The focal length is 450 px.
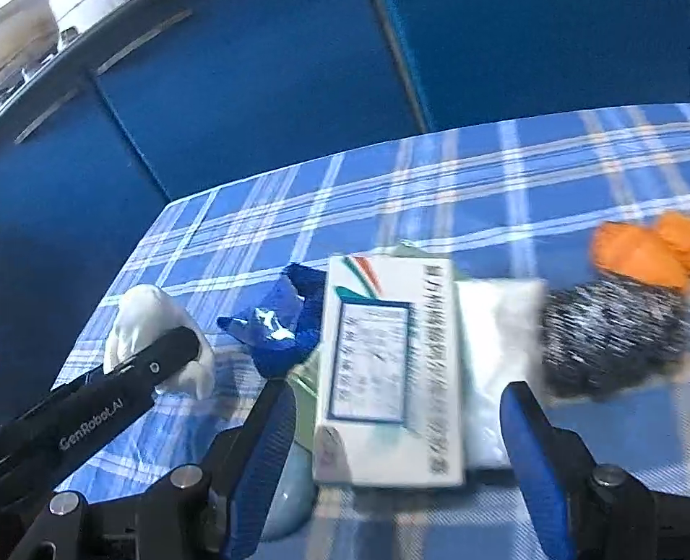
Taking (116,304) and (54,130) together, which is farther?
(54,130)

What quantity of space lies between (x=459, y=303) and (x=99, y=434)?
148mm

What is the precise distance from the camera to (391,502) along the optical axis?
165mm

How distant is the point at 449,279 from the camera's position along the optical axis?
170mm

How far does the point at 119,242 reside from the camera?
0.66m

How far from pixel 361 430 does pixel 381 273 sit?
0.205 feet

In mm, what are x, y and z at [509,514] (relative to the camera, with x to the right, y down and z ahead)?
(59, 89, 141)

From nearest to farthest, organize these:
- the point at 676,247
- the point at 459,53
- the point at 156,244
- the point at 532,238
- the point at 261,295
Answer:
the point at 676,247 → the point at 532,238 → the point at 261,295 → the point at 156,244 → the point at 459,53

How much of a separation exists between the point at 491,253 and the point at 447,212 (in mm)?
53

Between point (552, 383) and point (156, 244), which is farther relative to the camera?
point (156, 244)

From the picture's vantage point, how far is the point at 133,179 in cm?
58.9

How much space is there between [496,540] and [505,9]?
1.840ft

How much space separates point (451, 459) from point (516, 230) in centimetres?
15.4

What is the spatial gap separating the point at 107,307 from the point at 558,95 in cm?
62.4

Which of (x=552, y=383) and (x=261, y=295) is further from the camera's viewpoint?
(x=261, y=295)

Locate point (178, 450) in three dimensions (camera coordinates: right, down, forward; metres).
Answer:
(-0.099, 0.098, 0.233)

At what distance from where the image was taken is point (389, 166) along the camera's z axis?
0.35m

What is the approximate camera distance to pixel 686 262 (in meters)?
0.16

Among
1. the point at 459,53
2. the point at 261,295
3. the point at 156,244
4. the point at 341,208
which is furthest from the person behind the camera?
the point at 459,53

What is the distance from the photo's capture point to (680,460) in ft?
0.39

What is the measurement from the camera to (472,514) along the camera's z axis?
0.15 meters

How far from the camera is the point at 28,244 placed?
0.65 meters

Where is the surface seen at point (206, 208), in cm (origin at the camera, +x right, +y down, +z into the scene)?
(-14.8, -7.5, 44.9)
